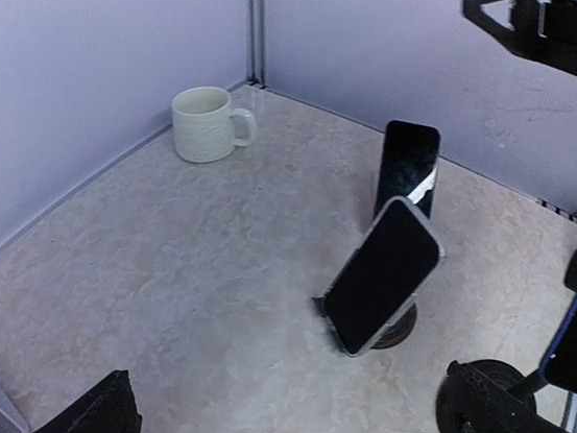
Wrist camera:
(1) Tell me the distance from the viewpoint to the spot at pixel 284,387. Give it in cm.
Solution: about 32.3 cm
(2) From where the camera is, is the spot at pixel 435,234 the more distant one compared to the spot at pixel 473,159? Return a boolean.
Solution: false
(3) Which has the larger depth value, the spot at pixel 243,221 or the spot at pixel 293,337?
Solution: the spot at pixel 243,221
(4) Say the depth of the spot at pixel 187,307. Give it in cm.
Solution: about 38.0 cm
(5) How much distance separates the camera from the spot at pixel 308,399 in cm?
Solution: about 31.6 cm
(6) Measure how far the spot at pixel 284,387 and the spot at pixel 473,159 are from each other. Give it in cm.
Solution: about 53.3 cm
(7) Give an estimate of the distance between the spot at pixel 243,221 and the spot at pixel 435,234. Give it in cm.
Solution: about 26.5 cm
